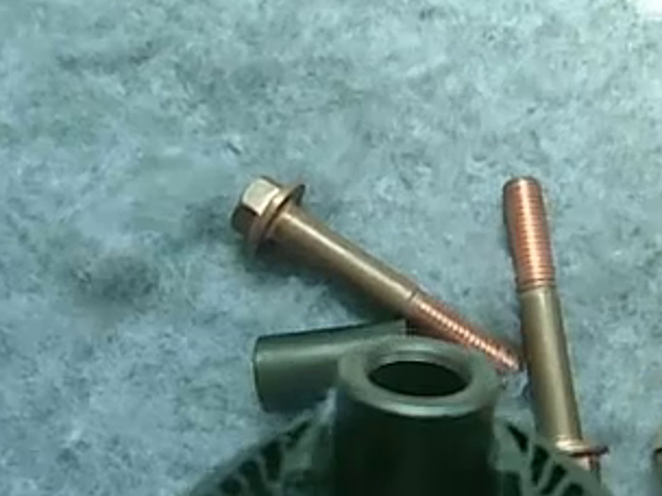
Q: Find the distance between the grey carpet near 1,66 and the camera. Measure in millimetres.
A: around 260 millimetres
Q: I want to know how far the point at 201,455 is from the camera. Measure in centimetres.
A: around 23.2 centimetres
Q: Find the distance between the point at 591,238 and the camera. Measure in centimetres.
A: around 23.5 centimetres
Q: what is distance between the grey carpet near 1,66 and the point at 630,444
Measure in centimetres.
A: around 18.1 centimetres
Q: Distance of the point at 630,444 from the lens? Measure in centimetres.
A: around 22.3 centimetres
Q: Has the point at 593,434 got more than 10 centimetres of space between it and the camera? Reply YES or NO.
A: YES
